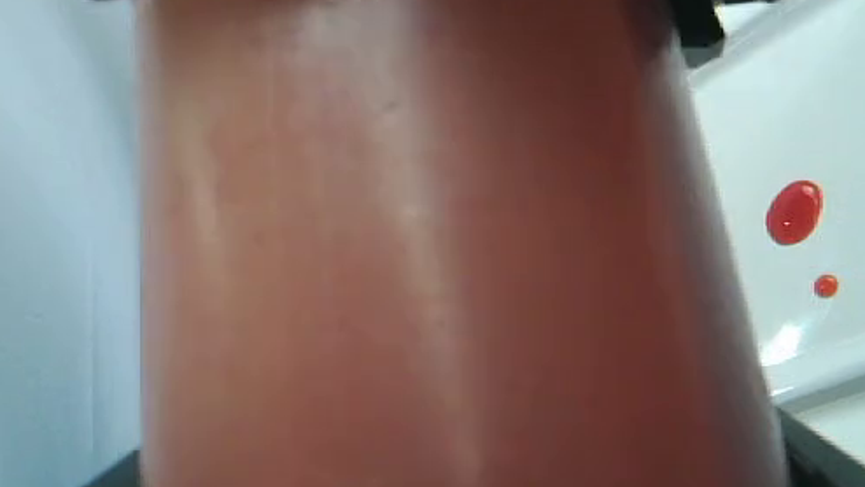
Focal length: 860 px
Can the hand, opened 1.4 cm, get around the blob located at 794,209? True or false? false
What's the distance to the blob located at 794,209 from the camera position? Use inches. The depth is 16.5 in.
